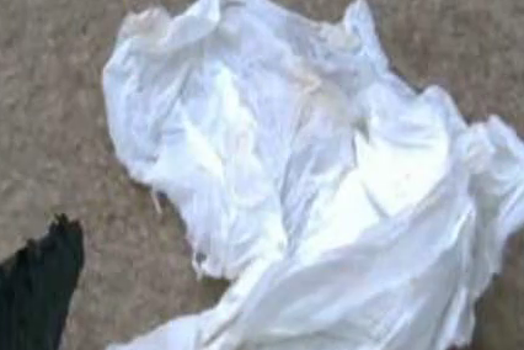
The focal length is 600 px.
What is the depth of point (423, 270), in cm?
13.2
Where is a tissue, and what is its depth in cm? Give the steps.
Pixel: (317, 218)
Endpoints: (105, 107), (452, 349)
Size in pixels = √((452 - 105)² + (349 - 107)²) = 423 px
Physical size ≈ 10.4 cm
Distance from the camera = focal length · physical size / size in pixels = 600 · 10.4 / 423 = 14.8 cm
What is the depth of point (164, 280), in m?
0.15
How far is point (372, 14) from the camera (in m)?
0.21
